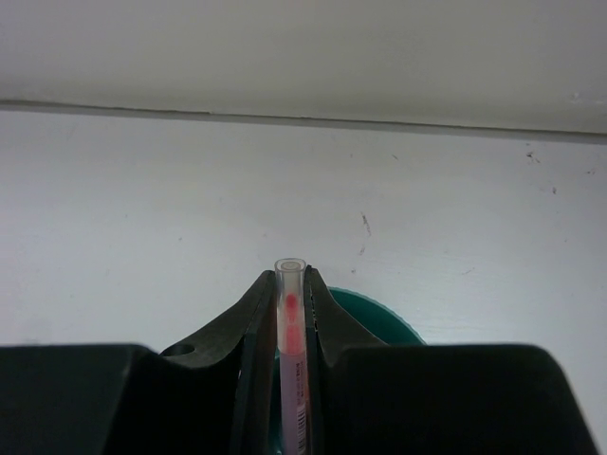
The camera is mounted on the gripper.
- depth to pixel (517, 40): 32.6 cm
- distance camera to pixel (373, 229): 35.1 cm
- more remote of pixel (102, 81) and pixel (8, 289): Pixel (102, 81)
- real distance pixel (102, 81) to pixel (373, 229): 40.7 cm
